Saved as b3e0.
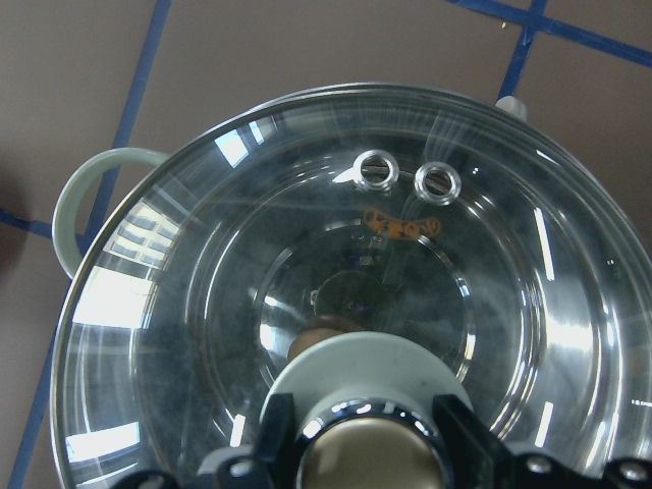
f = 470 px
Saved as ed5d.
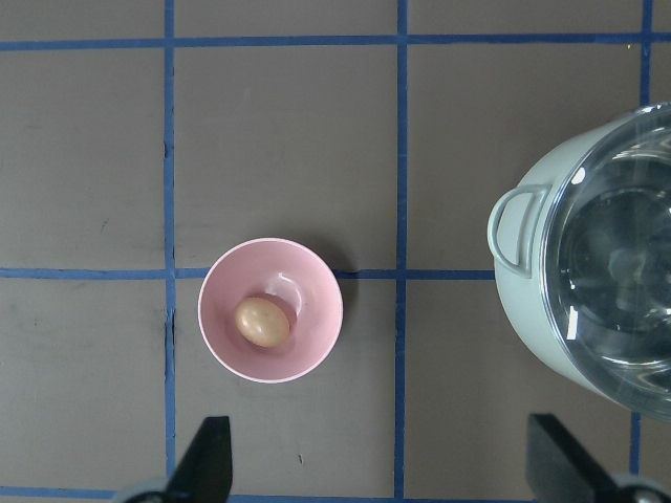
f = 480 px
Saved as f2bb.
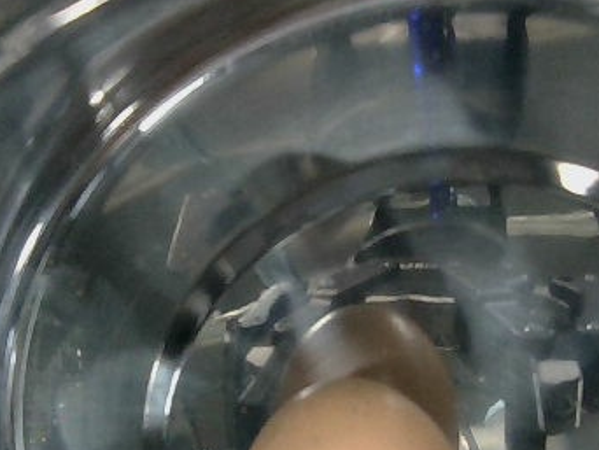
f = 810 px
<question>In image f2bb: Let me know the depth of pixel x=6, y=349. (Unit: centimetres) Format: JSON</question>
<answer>{"answer_cm": 16.2}</answer>
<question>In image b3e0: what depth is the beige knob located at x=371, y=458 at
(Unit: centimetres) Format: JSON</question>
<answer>{"answer_cm": 12.1}</answer>
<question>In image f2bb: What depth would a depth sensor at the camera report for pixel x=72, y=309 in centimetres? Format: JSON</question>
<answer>{"answer_cm": 16.7}</answer>
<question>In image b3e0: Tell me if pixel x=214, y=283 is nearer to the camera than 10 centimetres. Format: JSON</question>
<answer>{"answer": false}</answer>
